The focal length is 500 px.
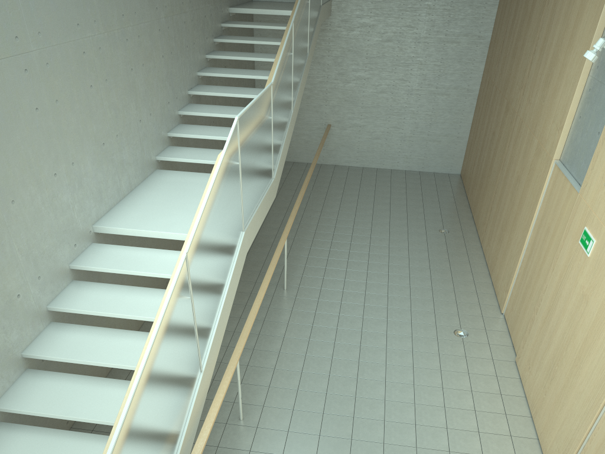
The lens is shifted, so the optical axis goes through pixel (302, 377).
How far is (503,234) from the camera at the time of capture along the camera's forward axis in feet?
23.8

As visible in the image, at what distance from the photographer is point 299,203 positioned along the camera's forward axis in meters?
7.55

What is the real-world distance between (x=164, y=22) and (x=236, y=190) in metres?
3.36

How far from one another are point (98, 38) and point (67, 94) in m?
0.86

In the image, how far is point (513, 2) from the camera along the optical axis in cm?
829

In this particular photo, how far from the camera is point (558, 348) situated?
192 inches

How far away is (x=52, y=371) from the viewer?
4.65m

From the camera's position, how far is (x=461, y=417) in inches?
210

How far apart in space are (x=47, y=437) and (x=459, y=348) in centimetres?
469

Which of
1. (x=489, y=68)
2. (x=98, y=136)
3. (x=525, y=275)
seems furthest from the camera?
(x=489, y=68)

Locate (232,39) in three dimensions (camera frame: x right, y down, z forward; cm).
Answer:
(-110, -530, 789)

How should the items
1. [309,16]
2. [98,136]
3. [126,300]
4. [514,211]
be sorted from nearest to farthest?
[126,300] < [98,136] < [514,211] < [309,16]

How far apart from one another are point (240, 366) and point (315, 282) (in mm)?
2207

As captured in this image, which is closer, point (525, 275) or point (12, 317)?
point (12, 317)

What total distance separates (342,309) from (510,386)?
7.84 feet

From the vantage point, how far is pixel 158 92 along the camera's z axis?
6.18 metres

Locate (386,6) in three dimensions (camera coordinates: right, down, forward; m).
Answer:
(1.62, -7.14, 9.66)

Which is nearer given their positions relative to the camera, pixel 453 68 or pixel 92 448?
pixel 92 448

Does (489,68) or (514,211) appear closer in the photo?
(514,211)

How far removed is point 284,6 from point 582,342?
826 cm

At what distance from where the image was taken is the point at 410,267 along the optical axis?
790cm

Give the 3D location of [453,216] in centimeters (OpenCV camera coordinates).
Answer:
(286, -304, 951)

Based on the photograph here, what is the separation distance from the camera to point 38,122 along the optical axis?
4.06 meters
